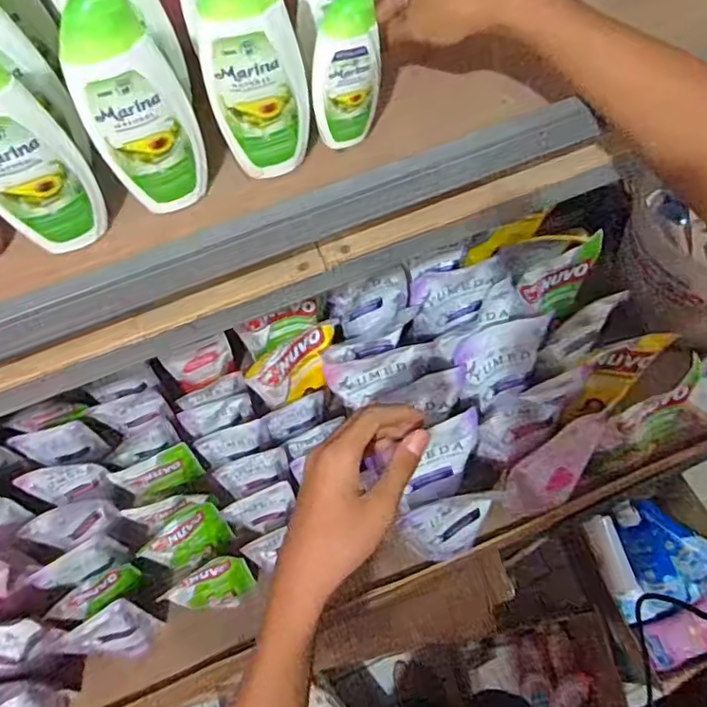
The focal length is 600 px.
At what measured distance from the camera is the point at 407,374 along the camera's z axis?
2.412 feet

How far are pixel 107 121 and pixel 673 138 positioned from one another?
1.149ft

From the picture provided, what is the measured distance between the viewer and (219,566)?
677 millimetres

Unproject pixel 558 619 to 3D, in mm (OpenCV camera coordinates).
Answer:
(454, 588, 1322)

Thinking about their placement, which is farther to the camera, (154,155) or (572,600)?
(572,600)

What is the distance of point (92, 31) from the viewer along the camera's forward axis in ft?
1.121

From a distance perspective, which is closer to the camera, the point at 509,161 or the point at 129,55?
the point at 129,55

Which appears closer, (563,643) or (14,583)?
(14,583)

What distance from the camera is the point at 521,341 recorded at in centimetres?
71.6

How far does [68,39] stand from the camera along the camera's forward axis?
342 mm

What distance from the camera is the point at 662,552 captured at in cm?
126.1

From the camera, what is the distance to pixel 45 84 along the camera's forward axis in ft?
1.361

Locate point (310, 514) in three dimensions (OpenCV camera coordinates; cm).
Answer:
(-2.9, 10.7, 39.7)

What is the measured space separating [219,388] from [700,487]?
3.439 ft

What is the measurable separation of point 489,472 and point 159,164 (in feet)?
1.831

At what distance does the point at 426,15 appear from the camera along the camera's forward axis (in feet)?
1.394

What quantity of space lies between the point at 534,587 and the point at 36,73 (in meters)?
1.338

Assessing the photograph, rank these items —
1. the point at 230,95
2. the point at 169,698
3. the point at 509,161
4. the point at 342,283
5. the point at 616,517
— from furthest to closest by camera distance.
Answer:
the point at 616,517, the point at 169,698, the point at 342,283, the point at 509,161, the point at 230,95

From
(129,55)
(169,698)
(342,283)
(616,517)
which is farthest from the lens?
(616,517)

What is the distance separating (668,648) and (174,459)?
113.4 centimetres

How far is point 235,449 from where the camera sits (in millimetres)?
726

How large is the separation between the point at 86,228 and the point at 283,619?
315mm

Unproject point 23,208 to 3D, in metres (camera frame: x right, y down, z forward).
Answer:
(-0.225, -0.098, 0.406)
